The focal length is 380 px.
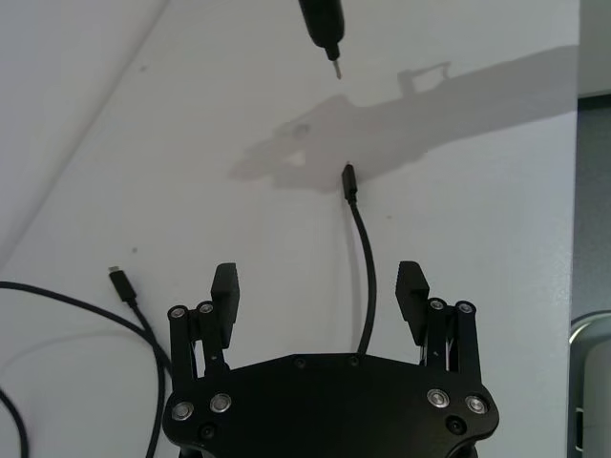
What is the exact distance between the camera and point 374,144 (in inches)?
13.85

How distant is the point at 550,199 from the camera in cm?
28.5

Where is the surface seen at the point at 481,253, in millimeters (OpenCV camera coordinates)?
(133, 17, 281)

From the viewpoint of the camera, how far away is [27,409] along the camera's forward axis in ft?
1.111

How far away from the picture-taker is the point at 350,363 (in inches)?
4.61

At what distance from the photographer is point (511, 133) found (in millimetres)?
320

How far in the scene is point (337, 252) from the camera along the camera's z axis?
315mm

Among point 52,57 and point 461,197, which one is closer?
point 461,197

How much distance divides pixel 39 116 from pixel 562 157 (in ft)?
1.913

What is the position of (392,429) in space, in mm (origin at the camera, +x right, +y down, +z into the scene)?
(23, 52, 98)

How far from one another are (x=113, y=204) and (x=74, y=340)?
0.486ft

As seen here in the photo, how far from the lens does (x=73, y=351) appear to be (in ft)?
1.180

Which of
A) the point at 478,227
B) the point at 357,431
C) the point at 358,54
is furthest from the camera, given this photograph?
the point at 358,54

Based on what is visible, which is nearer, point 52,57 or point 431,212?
point 431,212

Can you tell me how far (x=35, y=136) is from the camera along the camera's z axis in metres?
0.473

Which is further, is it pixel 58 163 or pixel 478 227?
pixel 58 163

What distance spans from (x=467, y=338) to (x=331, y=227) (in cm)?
19.9

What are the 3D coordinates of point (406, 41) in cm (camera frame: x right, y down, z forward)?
(11.1, -20.7, 40.7)

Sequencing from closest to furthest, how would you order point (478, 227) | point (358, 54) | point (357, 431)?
point (357, 431) → point (478, 227) → point (358, 54)

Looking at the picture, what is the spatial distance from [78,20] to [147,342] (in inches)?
18.47

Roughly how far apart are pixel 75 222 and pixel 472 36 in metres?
0.479

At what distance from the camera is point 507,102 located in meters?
0.336

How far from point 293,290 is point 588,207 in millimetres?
938
